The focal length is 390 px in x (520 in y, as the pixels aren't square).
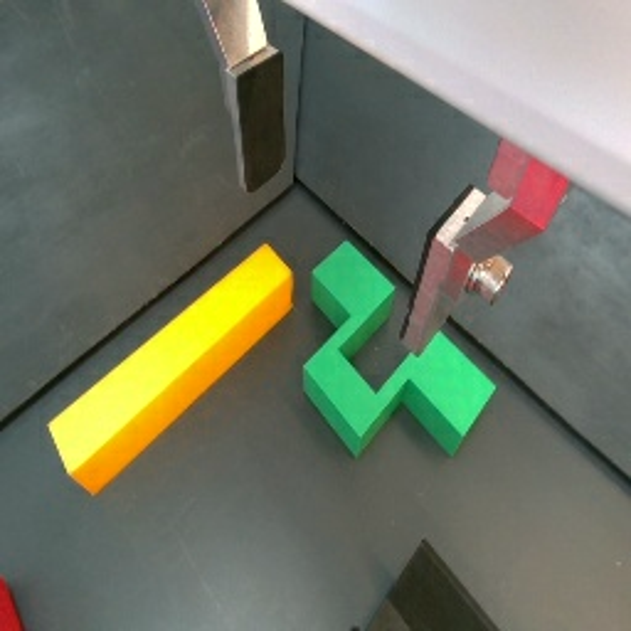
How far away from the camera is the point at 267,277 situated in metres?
0.332

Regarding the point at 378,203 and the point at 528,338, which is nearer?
the point at 528,338

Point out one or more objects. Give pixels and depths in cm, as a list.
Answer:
- green block (356, 393): 28.9 cm
- long yellow-orange rectangular bar (178, 368): 29.1 cm

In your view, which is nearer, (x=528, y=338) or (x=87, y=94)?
(x=87, y=94)

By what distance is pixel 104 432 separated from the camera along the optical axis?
10.50 inches

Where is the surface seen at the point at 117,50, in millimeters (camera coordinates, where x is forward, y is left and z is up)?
(261, 130, 137)

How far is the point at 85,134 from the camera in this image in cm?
27.1

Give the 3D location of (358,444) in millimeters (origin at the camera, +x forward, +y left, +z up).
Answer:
(282, -37, -69)

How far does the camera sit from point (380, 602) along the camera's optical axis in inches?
9.87

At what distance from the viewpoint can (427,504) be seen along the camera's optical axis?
0.282 metres

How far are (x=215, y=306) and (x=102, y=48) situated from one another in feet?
0.508

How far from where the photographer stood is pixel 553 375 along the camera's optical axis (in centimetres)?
30.9

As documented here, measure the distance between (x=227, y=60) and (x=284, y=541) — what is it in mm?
228

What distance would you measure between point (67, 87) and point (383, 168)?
255 mm

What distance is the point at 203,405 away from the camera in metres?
0.317

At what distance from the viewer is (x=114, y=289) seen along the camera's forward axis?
1.109ft

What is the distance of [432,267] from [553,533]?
24.2 centimetres

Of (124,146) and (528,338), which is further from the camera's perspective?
(528,338)
